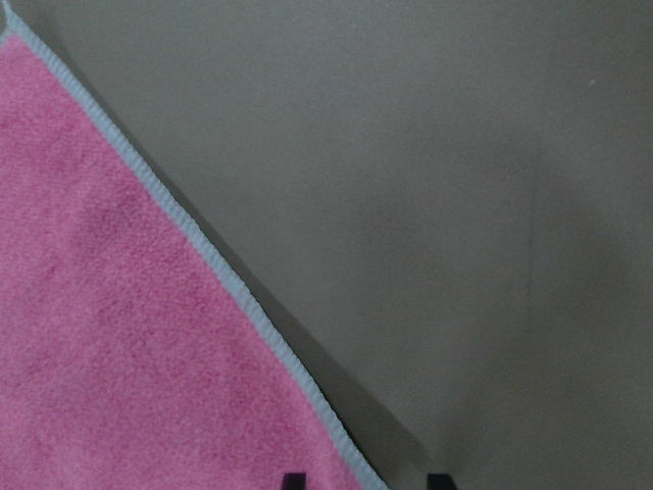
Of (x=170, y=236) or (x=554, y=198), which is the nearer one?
(x=554, y=198)

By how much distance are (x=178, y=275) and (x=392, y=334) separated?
3.21 inches

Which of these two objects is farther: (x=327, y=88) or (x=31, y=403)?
(x=31, y=403)

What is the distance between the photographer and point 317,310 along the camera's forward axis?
16.7cm

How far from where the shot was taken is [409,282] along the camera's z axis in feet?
0.529

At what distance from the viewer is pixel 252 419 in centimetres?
17.0

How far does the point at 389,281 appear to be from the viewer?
162 mm

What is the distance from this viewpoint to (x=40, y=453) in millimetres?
187

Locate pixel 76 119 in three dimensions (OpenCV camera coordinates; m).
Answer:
(-0.098, -0.048, 0.183)

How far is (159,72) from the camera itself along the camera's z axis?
178 mm

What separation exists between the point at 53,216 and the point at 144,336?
6.0 centimetres

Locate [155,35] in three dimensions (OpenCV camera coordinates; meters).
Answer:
(-0.065, -0.079, 0.178)

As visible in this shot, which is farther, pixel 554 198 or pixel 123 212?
pixel 123 212

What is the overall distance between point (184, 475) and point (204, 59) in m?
0.155

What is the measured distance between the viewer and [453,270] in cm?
15.8

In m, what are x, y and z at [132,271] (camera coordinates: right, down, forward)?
(-0.074, 0.011, 0.179)

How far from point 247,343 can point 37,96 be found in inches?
5.10

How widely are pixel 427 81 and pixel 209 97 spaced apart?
7.9 centimetres

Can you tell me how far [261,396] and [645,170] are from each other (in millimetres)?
147

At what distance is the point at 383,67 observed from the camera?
0.162m

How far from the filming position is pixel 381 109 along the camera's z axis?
16.2cm
